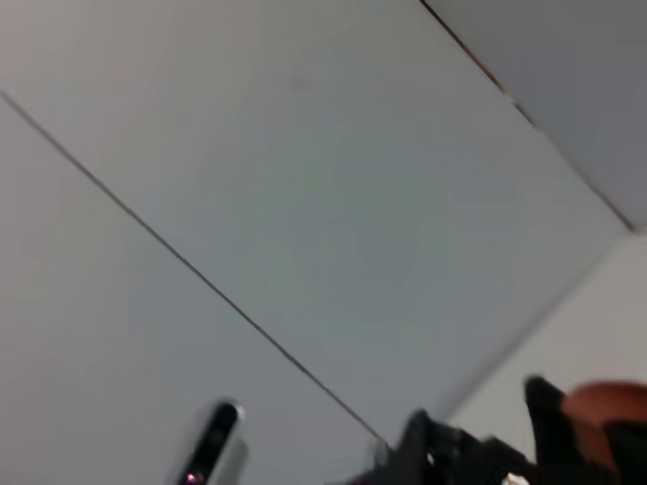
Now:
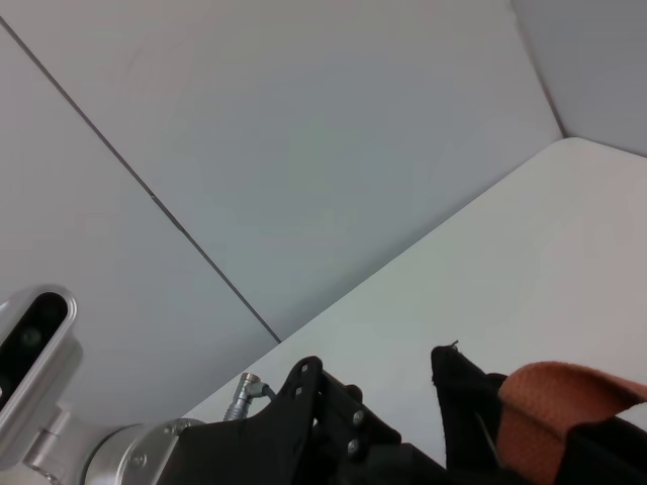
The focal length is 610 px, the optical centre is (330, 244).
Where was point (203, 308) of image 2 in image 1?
[343, 443]
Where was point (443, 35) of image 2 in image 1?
[506, 169]
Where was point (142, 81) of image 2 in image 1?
[268, 254]
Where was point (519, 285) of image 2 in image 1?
[629, 371]
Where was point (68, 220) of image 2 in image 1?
[223, 377]
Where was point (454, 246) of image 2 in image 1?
[564, 348]
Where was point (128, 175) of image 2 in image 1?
[266, 331]
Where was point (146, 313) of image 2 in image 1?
[294, 453]
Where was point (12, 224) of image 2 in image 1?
[181, 387]
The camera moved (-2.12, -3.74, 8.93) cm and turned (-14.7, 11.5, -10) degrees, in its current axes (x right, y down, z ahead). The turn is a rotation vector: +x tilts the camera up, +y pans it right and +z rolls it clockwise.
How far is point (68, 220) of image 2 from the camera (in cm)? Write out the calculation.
Same point in image 1: (223, 377)
Lens distortion: small
Corrected for the turn = (223, 377) rotated by (14.7, -11.5, 10) degrees = (85, 189)
Parallax in y = 189 - 220 = -31 px
Pixels from centre = 189 - 244 = -55 px
Depth = (focal length * move down - pixels from centre * move ahead) / parallax = (610 * (-3.74) - (-55) * 8.93) / (-31) = (-2281.4 - (-491.15)) / (-31) = -1790.25 / (-31) = 57.8 cm
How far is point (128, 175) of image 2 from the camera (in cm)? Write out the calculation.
Same point in image 1: (266, 331)
Lens distortion: small
Corrected for the turn = (266, 331) rotated by (14.7, -11.5, 10) degrees = (137, 150)
Parallax in y = 150 - 175 = -25 px
Pixels from centre = 150 - 244 = -94 px
Depth = (focal length * move down - pixels from centre * move ahead) / parallax = (610 * (-3.74) - (-94) * 8.93) / (-25) = (-2281.4 - (-839.42)) / (-25) = -1441.98 / (-25) = 57.7 cm
